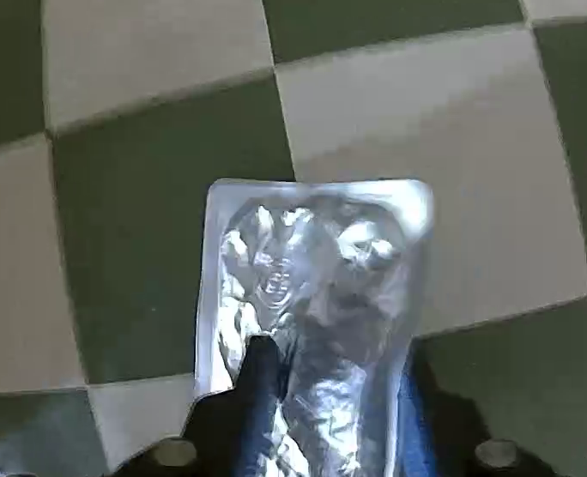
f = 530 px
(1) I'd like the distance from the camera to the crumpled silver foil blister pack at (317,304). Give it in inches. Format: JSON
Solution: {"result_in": 5.0}
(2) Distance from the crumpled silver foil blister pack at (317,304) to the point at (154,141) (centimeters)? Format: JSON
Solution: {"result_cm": 6.8}
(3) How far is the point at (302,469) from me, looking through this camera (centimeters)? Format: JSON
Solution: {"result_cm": 13.0}
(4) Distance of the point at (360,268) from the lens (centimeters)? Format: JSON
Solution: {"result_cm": 12.4}
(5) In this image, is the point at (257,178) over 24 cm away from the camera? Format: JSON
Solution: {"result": false}
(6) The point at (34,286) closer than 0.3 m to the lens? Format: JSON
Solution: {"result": true}
